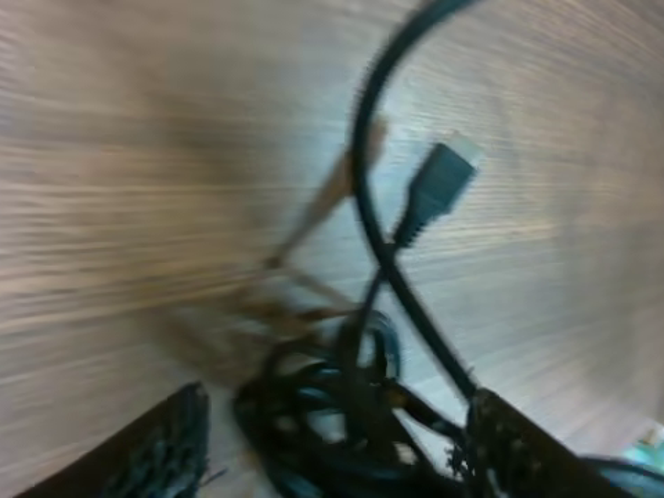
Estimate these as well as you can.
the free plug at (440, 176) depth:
17.5 cm
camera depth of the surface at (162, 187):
14.2 cm
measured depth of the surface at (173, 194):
14.4 cm
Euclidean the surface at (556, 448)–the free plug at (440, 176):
12.4 cm
